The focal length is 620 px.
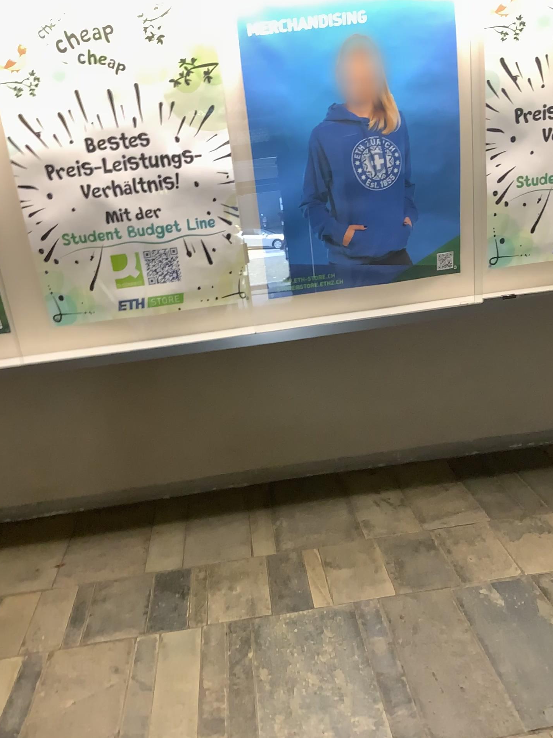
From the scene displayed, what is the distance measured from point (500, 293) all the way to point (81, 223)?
1.78m

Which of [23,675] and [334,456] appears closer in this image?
[23,675]

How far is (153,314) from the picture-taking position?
264 centimetres

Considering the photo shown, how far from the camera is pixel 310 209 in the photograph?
2549 millimetres

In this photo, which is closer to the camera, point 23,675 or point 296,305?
point 23,675

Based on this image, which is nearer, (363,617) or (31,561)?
(363,617)

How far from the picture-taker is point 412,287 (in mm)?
2711

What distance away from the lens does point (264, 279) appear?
2.63 meters

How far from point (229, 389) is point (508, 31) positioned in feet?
6.05

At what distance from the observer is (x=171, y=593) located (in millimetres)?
2286

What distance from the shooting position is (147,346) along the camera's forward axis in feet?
8.41

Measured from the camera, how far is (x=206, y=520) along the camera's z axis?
2.72 metres

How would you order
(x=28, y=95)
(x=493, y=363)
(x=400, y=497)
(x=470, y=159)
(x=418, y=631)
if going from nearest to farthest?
(x=418, y=631) < (x=28, y=95) < (x=470, y=159) < (x=400, y=497) < (x=493, y=363)

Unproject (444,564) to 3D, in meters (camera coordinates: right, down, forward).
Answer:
(0.61, 0.71, 2.26)

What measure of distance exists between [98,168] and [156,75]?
1.36ft

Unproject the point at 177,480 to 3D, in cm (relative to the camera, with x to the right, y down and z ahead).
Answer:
(-47, 52, 293)

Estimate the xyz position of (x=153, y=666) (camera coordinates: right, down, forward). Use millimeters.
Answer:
(-385, 931, 1961)

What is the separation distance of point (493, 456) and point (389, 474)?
510 millimetres

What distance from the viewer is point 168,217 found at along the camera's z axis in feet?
8.23

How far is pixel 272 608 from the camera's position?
216 centimetres

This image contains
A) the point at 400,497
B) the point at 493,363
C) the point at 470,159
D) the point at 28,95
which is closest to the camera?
the point at 28,95

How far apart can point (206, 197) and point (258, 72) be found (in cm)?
51

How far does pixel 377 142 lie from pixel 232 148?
584mm
